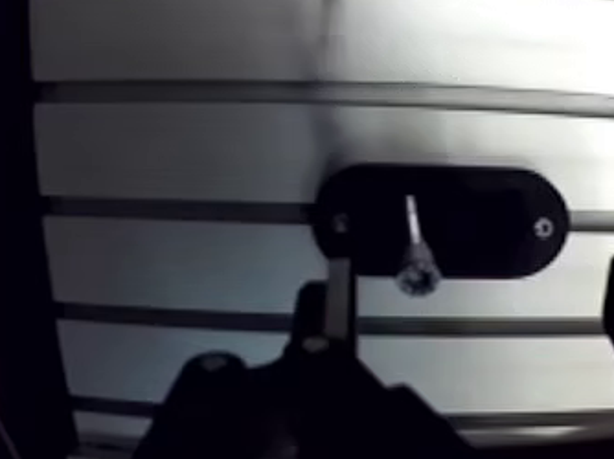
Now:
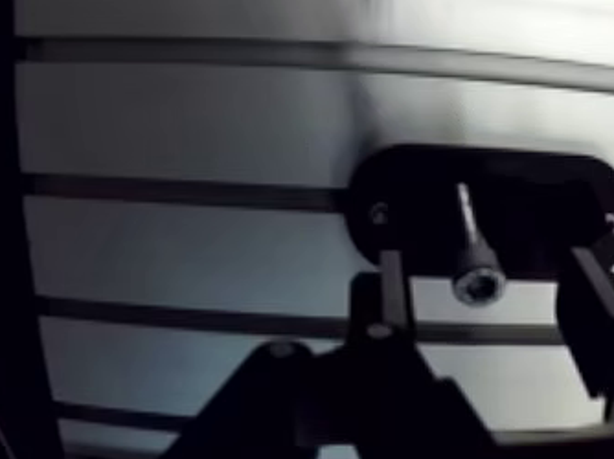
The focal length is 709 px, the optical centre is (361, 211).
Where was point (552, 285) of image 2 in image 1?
[499, 283]
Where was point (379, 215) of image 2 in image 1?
[340, 225]
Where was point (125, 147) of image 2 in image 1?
[129, 173]
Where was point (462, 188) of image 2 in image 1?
[410, 199]
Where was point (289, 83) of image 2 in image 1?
[263, 116]
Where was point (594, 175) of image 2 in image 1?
[526, 185]
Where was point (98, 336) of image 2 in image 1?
[109, 336]
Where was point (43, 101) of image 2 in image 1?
[58, 136]
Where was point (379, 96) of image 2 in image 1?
[340, 124]
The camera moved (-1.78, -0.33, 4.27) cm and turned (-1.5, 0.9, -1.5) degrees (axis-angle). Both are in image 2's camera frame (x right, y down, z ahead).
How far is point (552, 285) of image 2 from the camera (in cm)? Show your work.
Same point in image 1: (499, 283)
Lens distortion: too large to triangulate
Estimated depth ≈ 25.6 cm
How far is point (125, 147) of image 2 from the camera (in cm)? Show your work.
Same point in image 1: (129, 173)
Lens distortion: too large to triangulate
Estimated depth ≈ 23.6 cm
